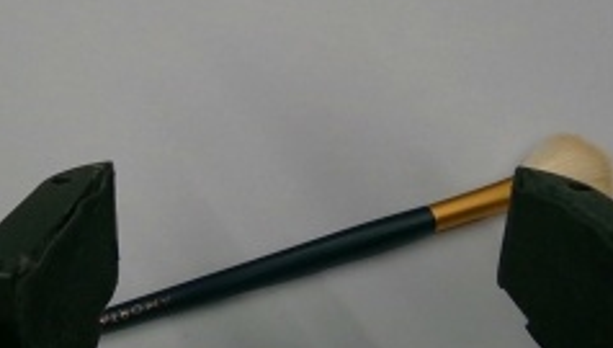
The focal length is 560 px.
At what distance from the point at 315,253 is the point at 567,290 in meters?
0.072

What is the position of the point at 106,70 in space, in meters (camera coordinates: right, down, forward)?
(-0.068, -0.035, 0.184)

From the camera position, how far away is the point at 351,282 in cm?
14.7

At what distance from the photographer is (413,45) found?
7.61 inches

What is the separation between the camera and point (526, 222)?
0.096 metres

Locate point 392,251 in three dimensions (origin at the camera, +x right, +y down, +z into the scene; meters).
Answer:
(0.023, 0.020, 0.152)

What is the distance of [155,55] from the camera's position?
0.188m

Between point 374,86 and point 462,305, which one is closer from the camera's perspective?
point 462,305

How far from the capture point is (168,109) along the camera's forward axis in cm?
17.6

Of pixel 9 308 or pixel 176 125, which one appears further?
pixel 176 125

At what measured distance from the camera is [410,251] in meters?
0.153

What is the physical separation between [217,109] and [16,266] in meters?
0.117

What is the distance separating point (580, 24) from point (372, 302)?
0.421 feet

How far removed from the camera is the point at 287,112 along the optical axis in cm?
17.6

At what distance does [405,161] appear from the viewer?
168mm

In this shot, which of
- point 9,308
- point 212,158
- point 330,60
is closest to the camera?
point 9,308

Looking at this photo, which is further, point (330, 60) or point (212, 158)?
point (330, 60)

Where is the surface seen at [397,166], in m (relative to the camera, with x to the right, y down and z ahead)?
(0.026, -0.002, 0.167)

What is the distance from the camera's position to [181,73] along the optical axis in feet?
0.604

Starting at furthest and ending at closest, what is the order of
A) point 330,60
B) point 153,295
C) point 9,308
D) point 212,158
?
point 330,60, point 212,158, point 153,295, point 9,308

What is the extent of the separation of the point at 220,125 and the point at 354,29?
2.39 inches

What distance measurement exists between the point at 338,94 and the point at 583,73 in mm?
80

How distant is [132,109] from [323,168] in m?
0.064
